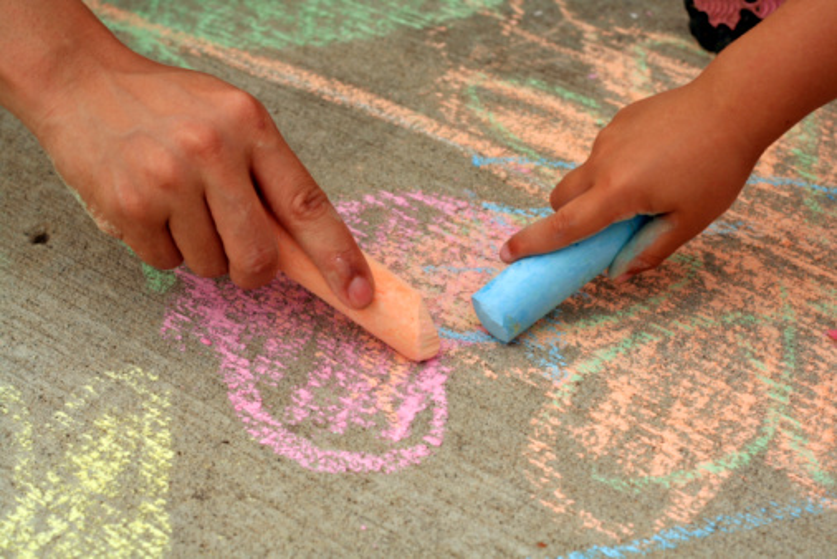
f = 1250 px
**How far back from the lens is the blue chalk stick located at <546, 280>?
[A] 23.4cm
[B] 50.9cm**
B

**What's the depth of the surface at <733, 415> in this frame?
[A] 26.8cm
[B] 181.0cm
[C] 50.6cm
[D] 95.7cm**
C

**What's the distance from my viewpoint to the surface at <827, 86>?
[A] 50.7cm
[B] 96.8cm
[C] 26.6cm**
A

